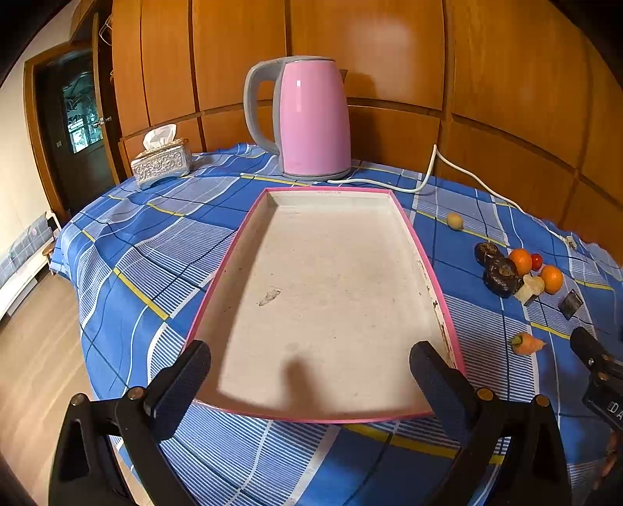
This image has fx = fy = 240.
Of the spot at pixel (308, 155) and the spot at pixel (227, 81), the one in front from the camera's view is the spot at pixel (308, 155).
The straight-line distance between the spot at pixel (477, 229) and the spot at pixel (509, 339) is 21.1 cm.
distance from the spot at pixel (227, 81) to the spot at pixel (361, 463) is roughly 87.3 cm
Of the spot at pixel (477, 229) and the spot at pixel (509, 339), the one farther from the camera is the spot at pixel (477, 229).
The range from the camera to the spot at pixel (361, 463) is 11.3 cm.
The direct distance between the spot at pixel (391, 438) and the spot at pixel (356, 211) works out to 28.8 cm.
